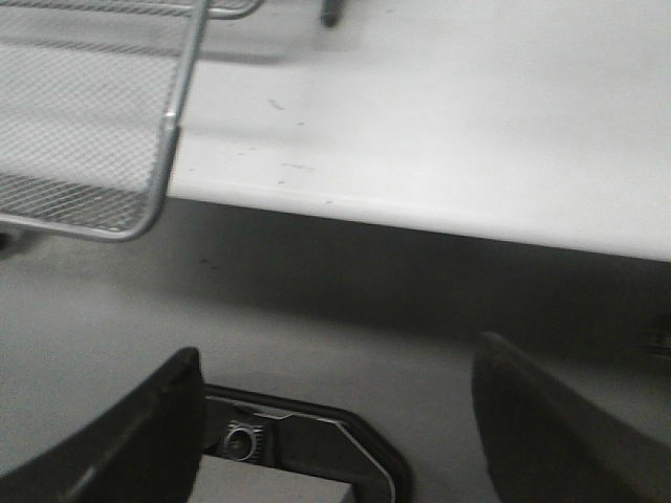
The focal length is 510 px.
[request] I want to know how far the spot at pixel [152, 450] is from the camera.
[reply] approx. 8.4 cm
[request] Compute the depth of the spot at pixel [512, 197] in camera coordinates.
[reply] approx. 28.4 cm
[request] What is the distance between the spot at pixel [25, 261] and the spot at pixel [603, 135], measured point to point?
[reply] approx. 124.9 cm
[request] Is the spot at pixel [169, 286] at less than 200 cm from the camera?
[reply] yep
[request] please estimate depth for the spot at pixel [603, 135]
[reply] approx. 28.2 cm
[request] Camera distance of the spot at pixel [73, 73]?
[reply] approx. 34.2 cm
